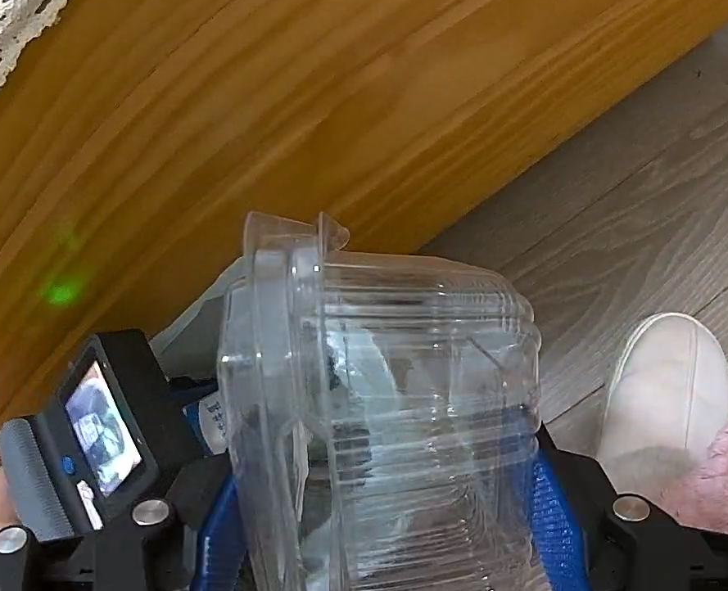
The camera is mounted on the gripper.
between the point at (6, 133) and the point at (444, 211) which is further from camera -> the point at (444, 211)
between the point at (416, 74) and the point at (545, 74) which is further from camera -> the point at (545, 74)
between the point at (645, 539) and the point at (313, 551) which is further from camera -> the point at (313, 551)
